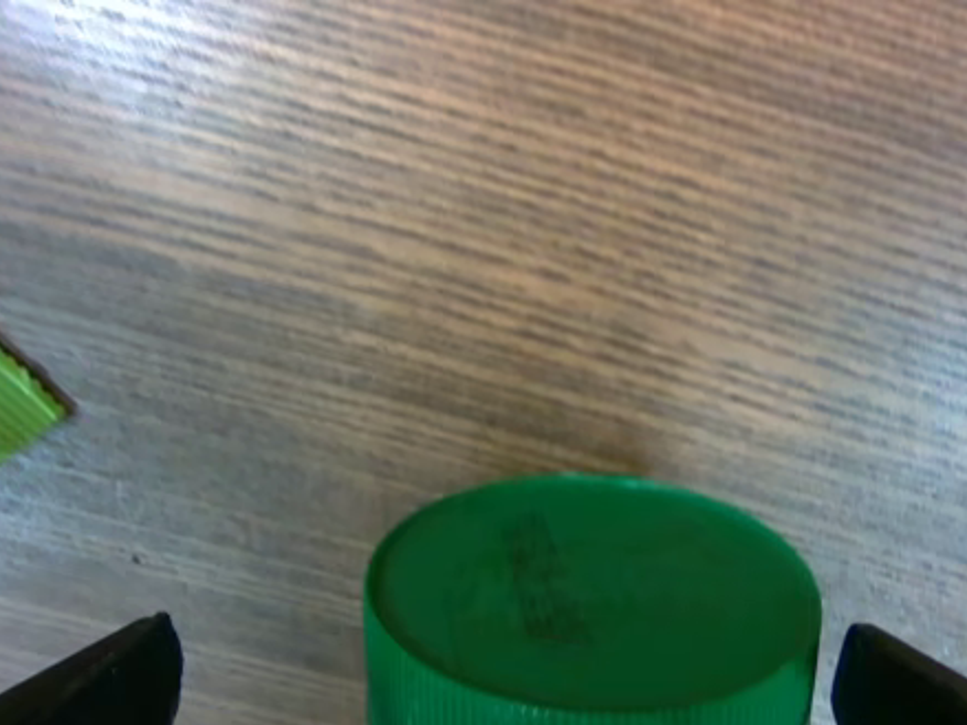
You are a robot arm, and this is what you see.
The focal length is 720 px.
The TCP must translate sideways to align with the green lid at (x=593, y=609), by 1 centimetre to the right.
